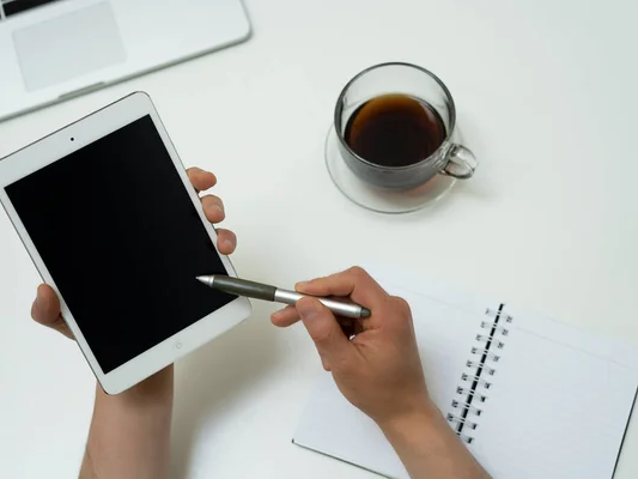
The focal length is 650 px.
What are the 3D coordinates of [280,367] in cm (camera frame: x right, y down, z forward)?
(-4, 12, 63)

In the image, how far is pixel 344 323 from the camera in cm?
58

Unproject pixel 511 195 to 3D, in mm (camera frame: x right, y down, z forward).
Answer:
(196, -44, 667)

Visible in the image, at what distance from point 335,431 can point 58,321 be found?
10.6 inches

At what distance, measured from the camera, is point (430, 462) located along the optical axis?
0.54m

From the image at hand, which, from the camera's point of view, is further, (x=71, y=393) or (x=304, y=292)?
(x=71, y=393)

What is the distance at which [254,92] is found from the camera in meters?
0.73

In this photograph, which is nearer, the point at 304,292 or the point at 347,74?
the point at 304,292

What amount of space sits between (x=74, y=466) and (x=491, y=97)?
1.84ft

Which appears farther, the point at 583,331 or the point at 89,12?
the point at 89,12

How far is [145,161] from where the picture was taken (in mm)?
568

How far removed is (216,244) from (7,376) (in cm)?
27

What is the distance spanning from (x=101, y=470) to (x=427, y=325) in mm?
329

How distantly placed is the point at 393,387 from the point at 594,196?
0.96 feet

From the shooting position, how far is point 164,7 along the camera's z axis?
2.43ft

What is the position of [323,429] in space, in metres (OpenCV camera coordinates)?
(0.00, 0.17, 0.60)

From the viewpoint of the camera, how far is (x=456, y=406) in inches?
23.6

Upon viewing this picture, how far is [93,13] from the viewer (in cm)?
75

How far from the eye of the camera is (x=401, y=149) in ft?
2.13

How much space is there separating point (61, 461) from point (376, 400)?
31cm

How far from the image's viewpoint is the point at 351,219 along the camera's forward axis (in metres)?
0.67
